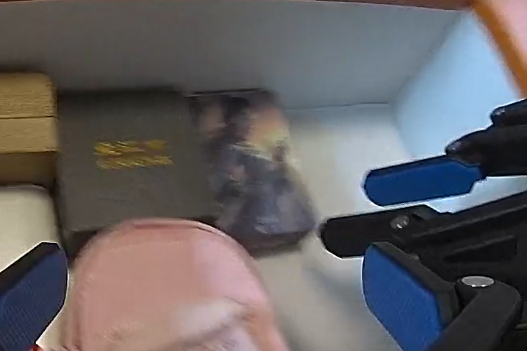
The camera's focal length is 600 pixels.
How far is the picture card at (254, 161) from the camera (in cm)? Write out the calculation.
Actual size ≈ 9.2 cm
Endpoints: (240, 91), (273, 253)
Size in the image = sqrt((273 - 240)^2 + (253 - 91)^2) = 165 px
Distance from the camera = focal length * actual size / size in the image = 600 * 9.2 / 165 = 33.5 cm
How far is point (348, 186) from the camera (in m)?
0.35
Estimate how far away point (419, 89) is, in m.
0.37
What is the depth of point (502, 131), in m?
0.22
